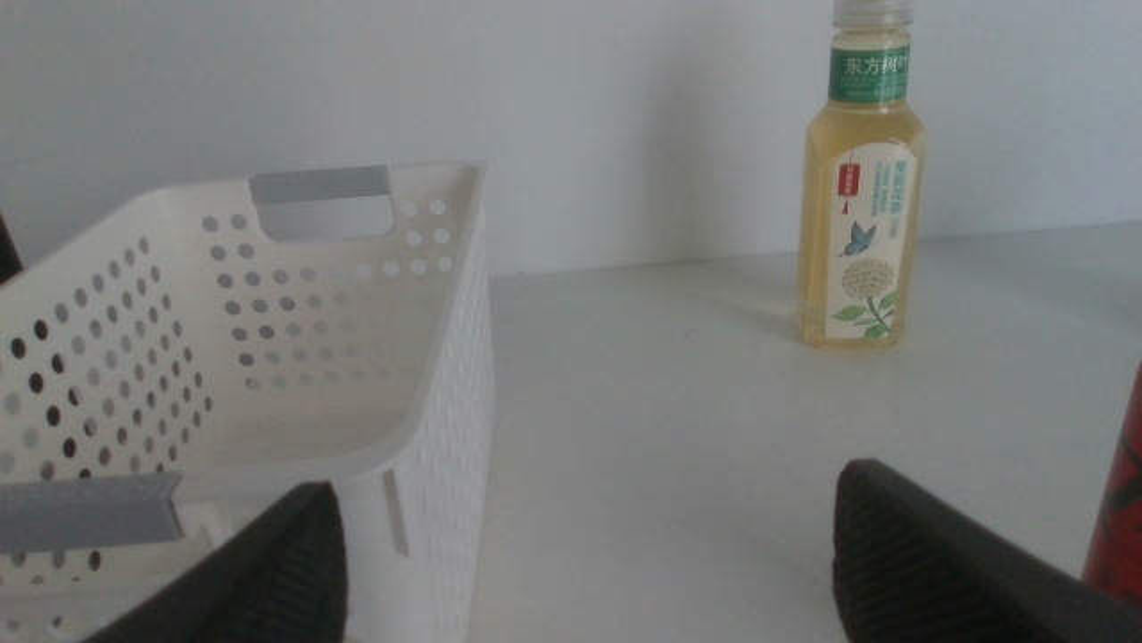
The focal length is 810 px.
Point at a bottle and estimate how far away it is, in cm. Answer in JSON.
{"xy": [866, 131], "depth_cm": 42.9}
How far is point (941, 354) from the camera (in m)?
0.481
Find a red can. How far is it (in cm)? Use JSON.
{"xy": [1112, 574], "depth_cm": 24.3}
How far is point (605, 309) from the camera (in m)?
0.574
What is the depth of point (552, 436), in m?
0.438
